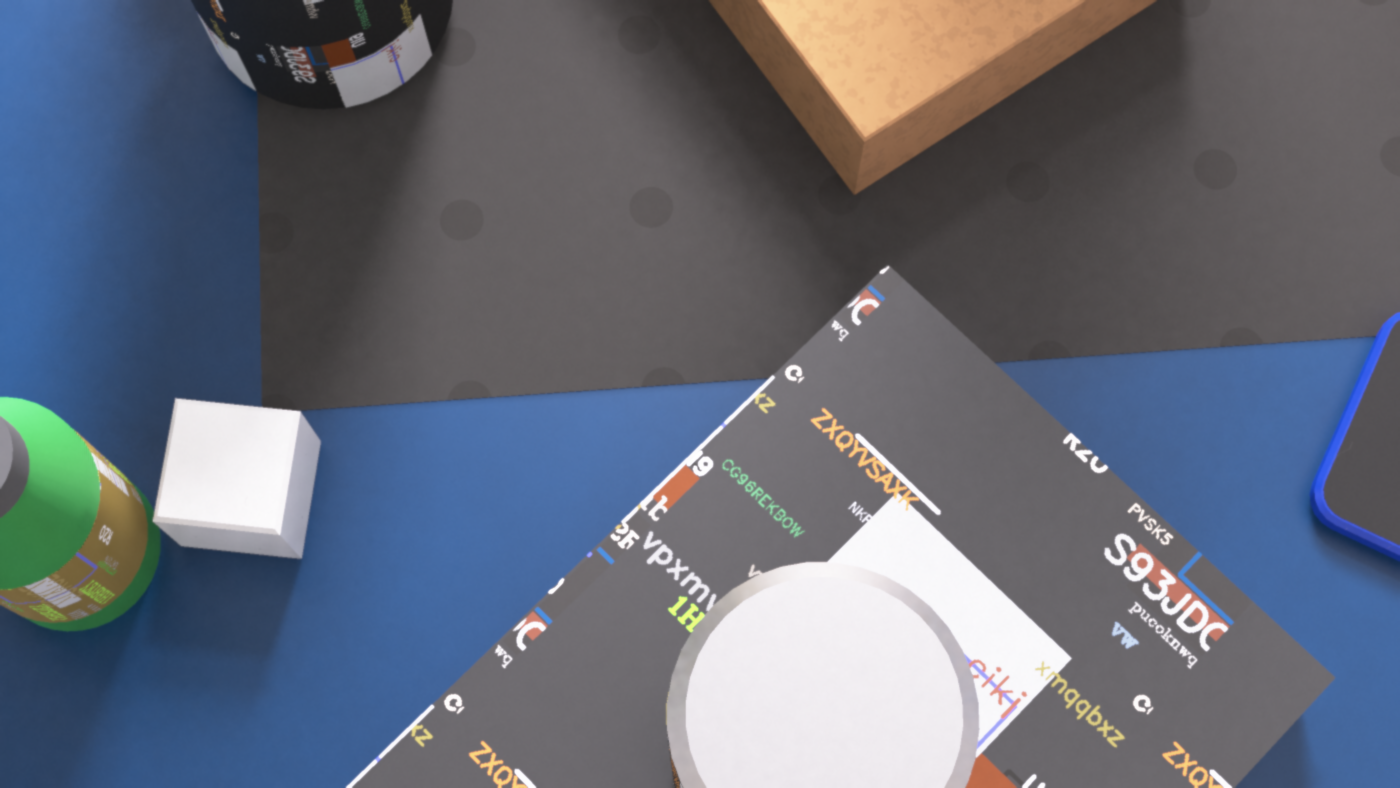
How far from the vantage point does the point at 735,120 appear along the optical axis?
25.01 inches

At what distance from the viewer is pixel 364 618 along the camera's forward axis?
1.948ft

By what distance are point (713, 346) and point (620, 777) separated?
13.3cm

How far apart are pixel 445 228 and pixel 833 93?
12.4 cm

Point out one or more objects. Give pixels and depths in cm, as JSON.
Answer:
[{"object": "block", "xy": [237, 478], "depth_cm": 56.9}]

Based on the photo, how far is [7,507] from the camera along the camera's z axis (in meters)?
0.51

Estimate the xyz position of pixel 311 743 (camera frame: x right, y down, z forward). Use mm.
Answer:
(-108, 97, 584)

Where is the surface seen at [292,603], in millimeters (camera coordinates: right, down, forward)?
(-116, 59, 595)

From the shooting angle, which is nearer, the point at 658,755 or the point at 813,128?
the point at 658,755

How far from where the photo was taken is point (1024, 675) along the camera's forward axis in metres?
0.56

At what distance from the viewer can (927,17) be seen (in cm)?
59.8

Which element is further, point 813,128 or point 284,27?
point 813,128

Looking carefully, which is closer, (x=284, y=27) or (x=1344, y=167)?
(x=284, y=27)

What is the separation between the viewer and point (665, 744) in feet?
1.83

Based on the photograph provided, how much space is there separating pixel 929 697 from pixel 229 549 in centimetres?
24.1

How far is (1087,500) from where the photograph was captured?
1.888 ft

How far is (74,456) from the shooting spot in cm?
52.8

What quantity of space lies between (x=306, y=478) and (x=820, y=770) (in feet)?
0.71
